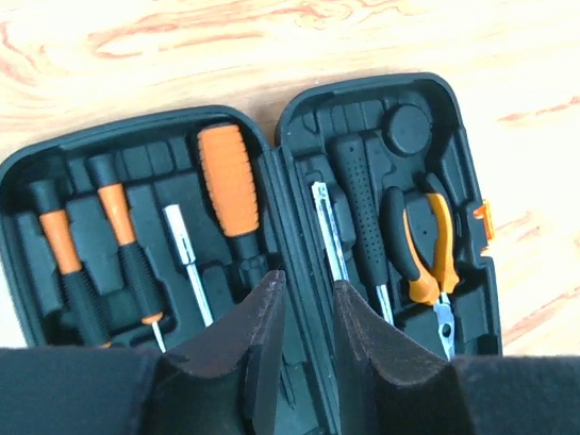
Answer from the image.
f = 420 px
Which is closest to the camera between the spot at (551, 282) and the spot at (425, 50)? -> The spot at (425, 50).
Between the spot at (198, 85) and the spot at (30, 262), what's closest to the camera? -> The spot at (30, 262).
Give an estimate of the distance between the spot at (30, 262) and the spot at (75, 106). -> Roughly 3.5 inches.
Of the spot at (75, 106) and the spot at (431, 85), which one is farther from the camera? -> The spot at (431, 85).
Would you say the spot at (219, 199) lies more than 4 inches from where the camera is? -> Yep.
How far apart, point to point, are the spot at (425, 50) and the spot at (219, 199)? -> Roughly 8.1 inches.
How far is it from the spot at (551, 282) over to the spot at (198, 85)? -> Roughly 14.3 inches.
